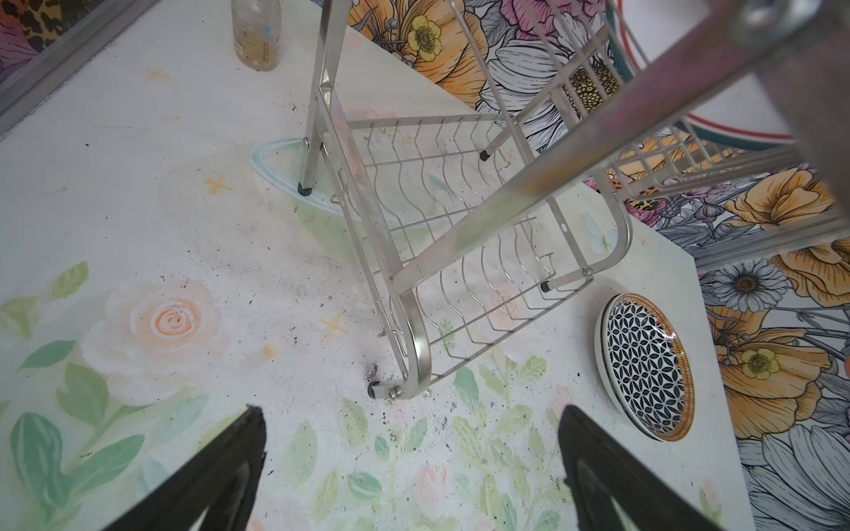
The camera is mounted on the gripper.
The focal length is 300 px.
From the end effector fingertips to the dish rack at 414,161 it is 0.389 m.
